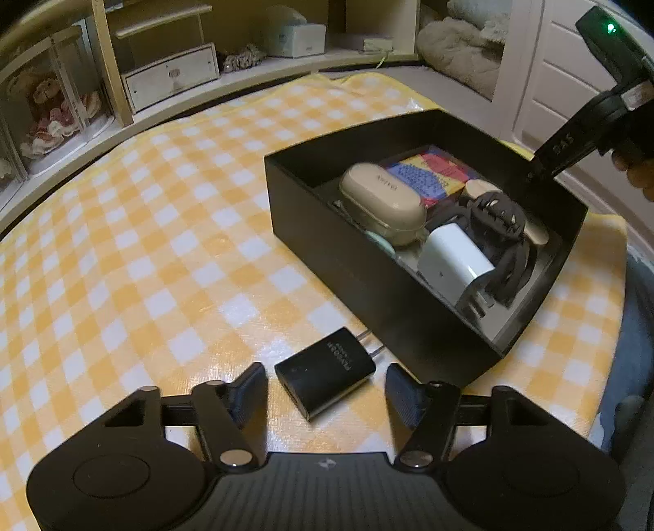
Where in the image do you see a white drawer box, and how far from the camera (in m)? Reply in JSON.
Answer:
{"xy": [171, 75], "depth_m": 0.361}

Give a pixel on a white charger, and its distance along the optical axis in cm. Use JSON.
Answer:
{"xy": [453, 261], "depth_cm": 17.2}

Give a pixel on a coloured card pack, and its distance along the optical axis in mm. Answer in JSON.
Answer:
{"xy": [429, 173], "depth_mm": 253}

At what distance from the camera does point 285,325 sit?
185 mm

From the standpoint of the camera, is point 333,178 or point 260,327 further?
point 333,178

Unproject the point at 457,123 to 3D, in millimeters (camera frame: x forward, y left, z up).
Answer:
(242, -127, 171)

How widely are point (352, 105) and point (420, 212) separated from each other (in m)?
0.241

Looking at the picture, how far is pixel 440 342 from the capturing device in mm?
134

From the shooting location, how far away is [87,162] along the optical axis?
1.028 ft

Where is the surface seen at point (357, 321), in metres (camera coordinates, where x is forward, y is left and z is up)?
(0.189, -0.019, -0.014)

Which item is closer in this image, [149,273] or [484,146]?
[149,273]

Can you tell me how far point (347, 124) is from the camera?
1.067 feet

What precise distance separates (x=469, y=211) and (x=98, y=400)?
0.274 meters

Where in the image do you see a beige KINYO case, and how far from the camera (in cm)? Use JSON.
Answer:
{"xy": [382, 201], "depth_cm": 20.0}

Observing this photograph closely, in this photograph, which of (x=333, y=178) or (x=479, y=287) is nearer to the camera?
(x=479, y=287)

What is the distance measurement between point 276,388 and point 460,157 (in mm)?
271

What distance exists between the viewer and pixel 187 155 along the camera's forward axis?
0.873 feet

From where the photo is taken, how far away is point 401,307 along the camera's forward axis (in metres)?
0.146

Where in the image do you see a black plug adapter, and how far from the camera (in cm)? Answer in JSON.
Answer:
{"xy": [325, 373], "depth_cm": 14.9}

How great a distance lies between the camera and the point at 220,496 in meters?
0.048

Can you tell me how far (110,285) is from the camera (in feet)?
0.610

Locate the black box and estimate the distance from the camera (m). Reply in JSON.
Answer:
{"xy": [367, 282], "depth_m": 0.160}

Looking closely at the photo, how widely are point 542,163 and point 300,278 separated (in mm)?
210
